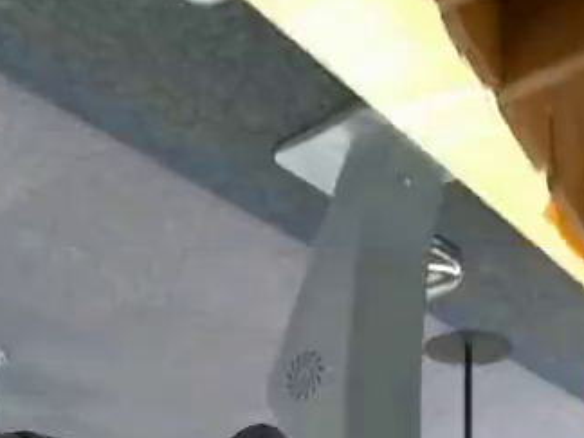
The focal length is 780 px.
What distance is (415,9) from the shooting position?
0.305m

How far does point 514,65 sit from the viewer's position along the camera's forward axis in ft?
0.601

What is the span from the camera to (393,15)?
308 millimetres

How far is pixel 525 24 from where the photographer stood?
18.7 centimetres

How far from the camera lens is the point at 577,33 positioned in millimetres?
174
